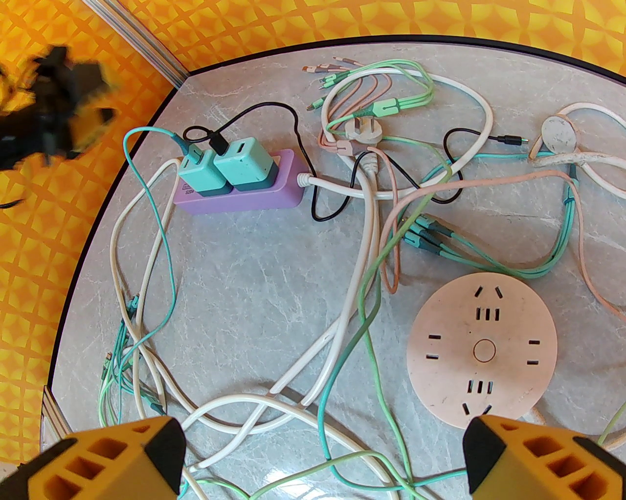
1. If the purple power strip seen at (238, 194) were picked up and set down right beside the round pink socket seen at (480, 348), would it have moved mostly toward the camera or away from the camera?
Toward the camera.
2. If the camera were focused on the purple power strip seen at (238, 194), would switching to the round pink socket seen at (480, 348) mean focusing nearer?
Yes.
3. If a horizontal line sweeps down the photo from its top edge, which would it touch first, the round pink socket seen at (480, 348) or the purple power strip seen at (238, 194)?
The purple power strip.
4. Horizontally in the camera view, the space between the purple power strip seen at (238, 194) and the round pink socket seen at (480, 348) lies on which side of the purple power strip seen at (238, 194), right or left?
Right.
5. If you flipped this picture across its horizontal axis, on which side of the round pink socket seen at (480, 348) would the purple power strip seen at (238, 194) be: right or left?
Left.
